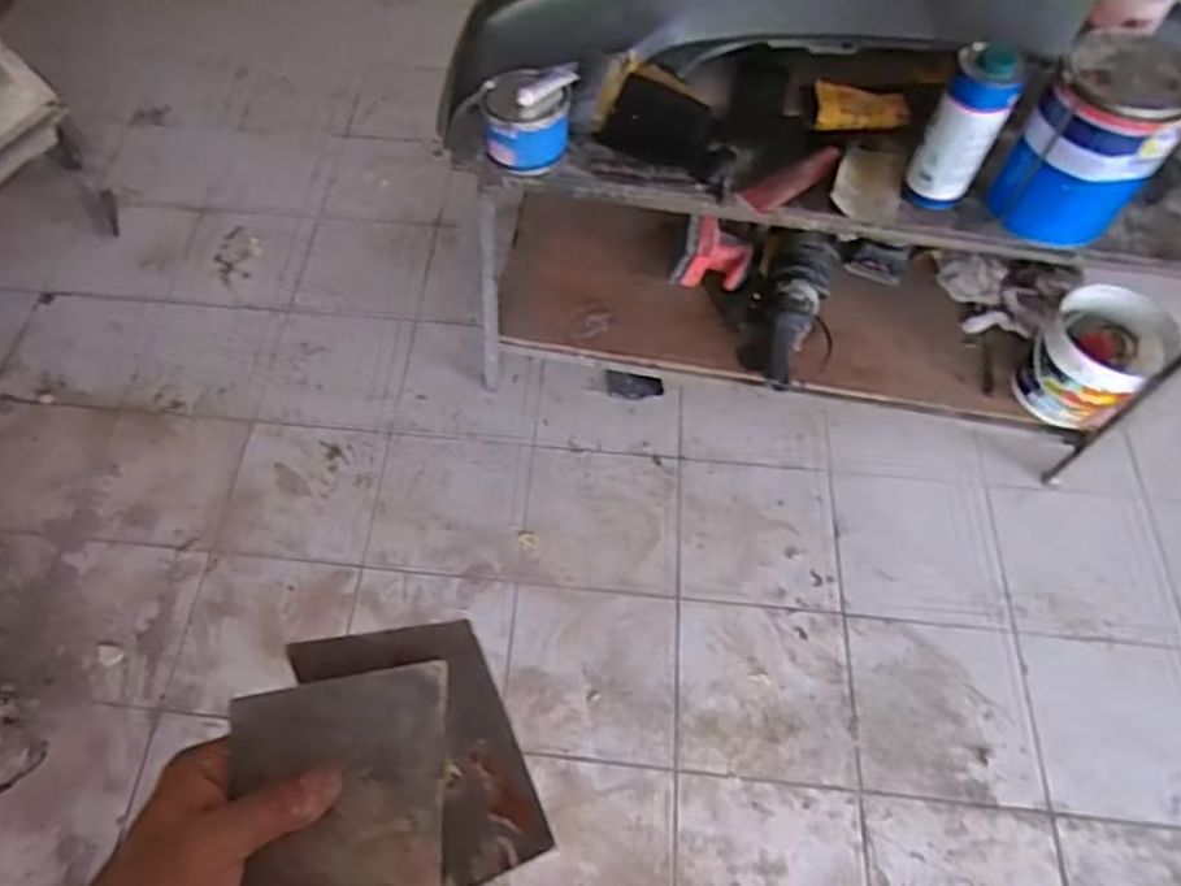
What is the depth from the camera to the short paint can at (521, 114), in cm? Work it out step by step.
Opposite edges: (526, 69), (526, 175)
Physical span across the line of sight ≈ 15.5 cm
Span in pixels = 175 - 69 = 106 px
Focal length ≈ 810 px
Distance from the camera = focal length * physical span / span in pixels = 810 * 15.5 / 106 = 118.4 cm
